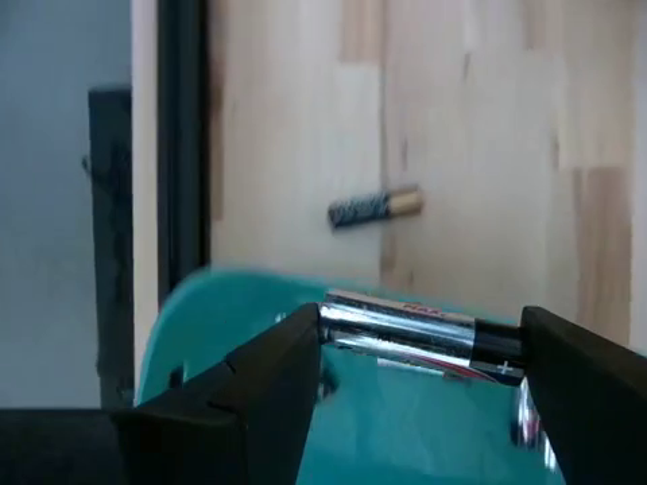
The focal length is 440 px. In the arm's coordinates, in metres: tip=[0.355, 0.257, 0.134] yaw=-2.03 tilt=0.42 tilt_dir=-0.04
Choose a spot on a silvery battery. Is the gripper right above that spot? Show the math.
Silvery battery: at (405, 324)
Going straight down, the gripper lands at: (422, 323)
Offset right in the image ≈ -0.002 m
Offset up in the image ≈ 0.001 m
Image right, in the arm's axes = (cos(yaw), sin(yaw)) = (cos(-2.03), sin(-2.03)) = (-0.443, -0.896)
Image up, in the arm's axes = (-sin(yaw), cos(yaw)) = (0.896, -0.443)
Move = offset right · image right + offset up · image up = -0.002 · (-0.443, -0.896) + 0.001 · (0.896, -0.443) = (0.002, 0.001) m
Target = tip + move = (0.355, 0.257) + (0.002, 0.001) = (0.357, 0.258) m
Distance to move = √(0.002² + 0.001²) = 0.002 m
Lined up (within 0.02 m)? 0.002 < 0.02, so yes
